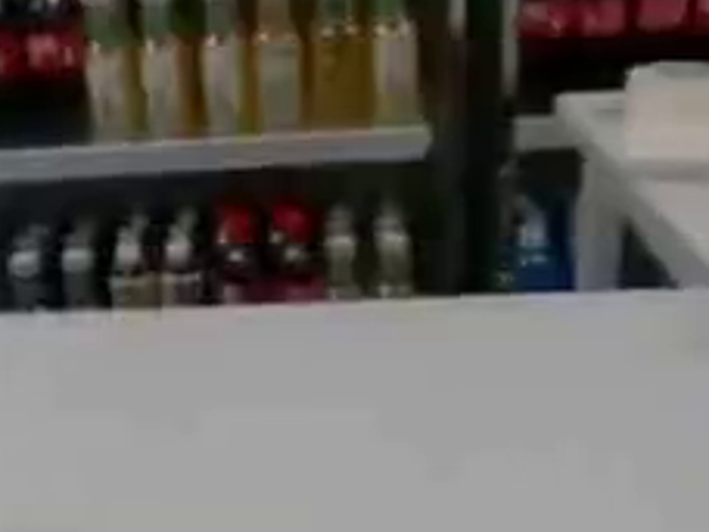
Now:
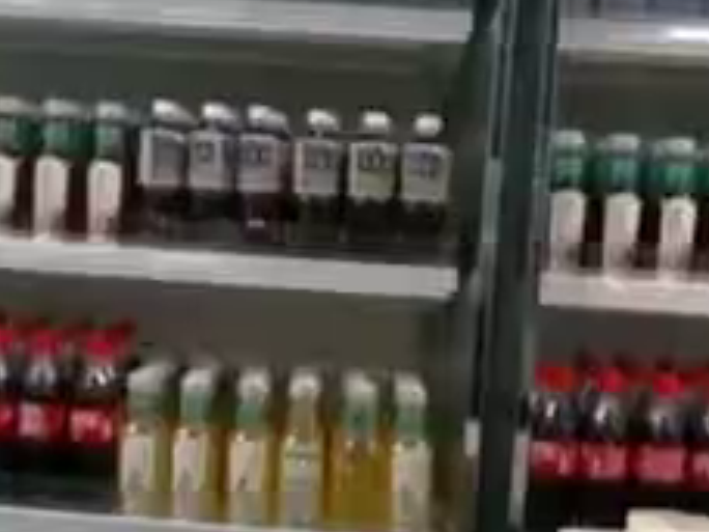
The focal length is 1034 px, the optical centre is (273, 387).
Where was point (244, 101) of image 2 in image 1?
out of view
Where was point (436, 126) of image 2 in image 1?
out of view
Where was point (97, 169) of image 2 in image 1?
out of view
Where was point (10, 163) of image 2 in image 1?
out of view
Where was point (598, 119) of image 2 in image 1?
out of view
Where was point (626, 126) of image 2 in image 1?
out of view
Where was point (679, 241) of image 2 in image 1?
out of view
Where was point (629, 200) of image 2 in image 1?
out of view
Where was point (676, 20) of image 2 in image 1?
out of view
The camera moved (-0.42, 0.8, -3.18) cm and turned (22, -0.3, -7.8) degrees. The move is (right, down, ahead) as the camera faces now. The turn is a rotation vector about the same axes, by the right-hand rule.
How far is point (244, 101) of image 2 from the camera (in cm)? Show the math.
In image 1: out of view, so can't triangulate
Depth by eye: about 162.6 cm
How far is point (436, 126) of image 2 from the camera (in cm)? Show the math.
In image 1: out of view, so can't triangulate
Depth by eye: about 137.7 cm
